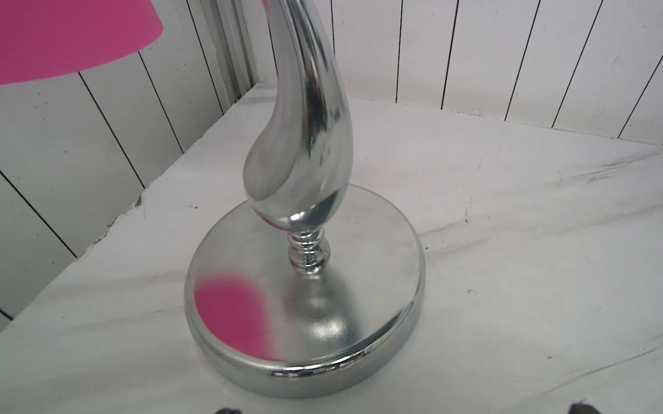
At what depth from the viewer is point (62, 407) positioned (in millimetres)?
183

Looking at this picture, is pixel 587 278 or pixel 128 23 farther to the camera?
pixel 587 278

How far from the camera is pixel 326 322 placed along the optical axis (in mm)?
184

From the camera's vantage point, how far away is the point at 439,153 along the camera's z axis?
1.047 feet

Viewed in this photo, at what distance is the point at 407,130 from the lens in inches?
13.81

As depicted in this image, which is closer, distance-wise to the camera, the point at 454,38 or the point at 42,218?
the point at 42,218

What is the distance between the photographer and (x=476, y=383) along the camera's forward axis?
0.560 feet

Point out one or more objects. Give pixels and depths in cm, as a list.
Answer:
- chrome stand [309, 323]: 18.4 cm

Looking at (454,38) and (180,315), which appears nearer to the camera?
(180,315)

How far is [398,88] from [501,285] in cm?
25.3

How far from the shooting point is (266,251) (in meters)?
0.218

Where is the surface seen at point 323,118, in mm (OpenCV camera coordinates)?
(-2, -33, 143)

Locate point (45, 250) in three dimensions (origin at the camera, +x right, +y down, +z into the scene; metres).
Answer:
(-0.202, 0.030, 0.282)

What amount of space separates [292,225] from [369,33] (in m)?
0.278

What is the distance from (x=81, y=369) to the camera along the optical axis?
0.196 meters

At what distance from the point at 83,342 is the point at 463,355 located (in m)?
0.211

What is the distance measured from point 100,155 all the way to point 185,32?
0.148 m

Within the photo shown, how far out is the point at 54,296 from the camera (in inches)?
9.14
